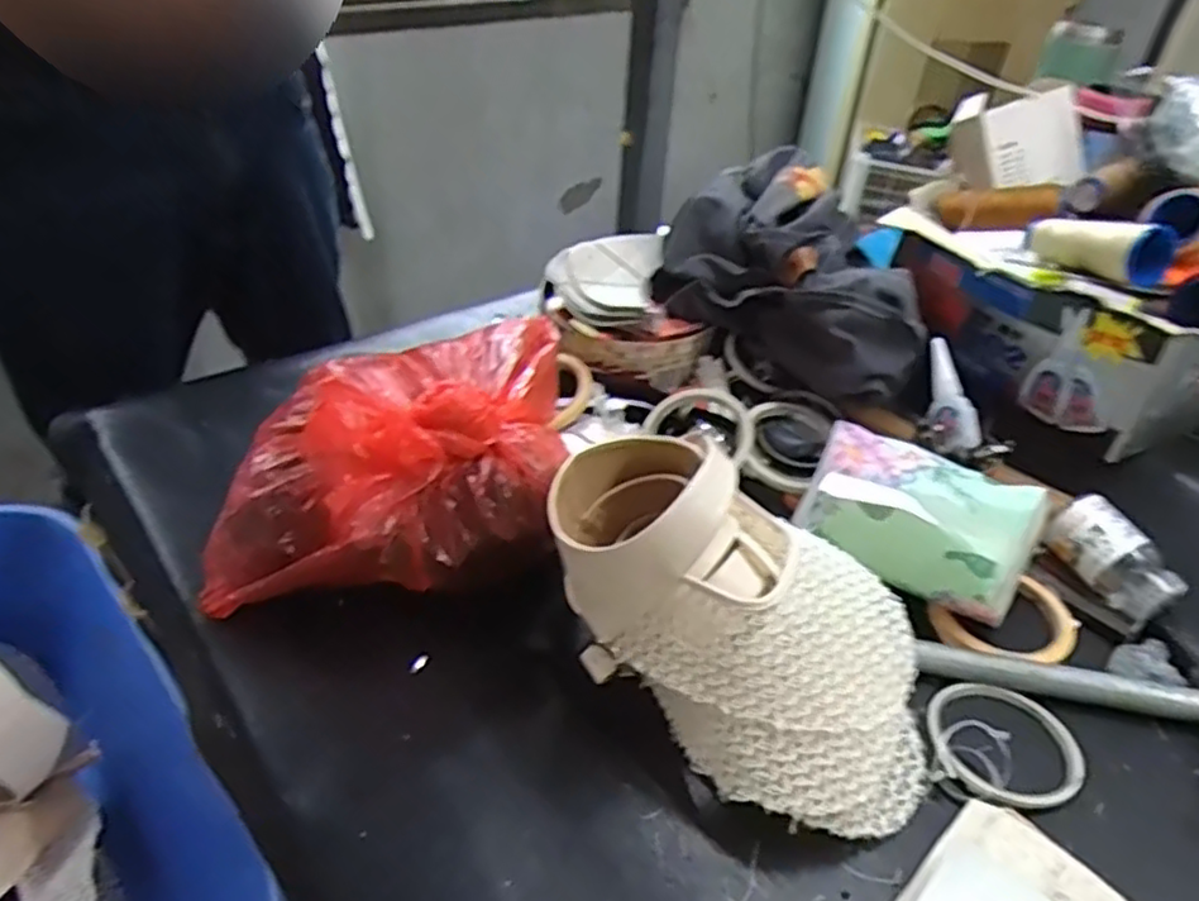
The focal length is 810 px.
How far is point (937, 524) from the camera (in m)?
0.524
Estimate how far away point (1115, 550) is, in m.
0.559
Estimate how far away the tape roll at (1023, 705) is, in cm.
48.9
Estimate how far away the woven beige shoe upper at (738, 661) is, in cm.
47.4
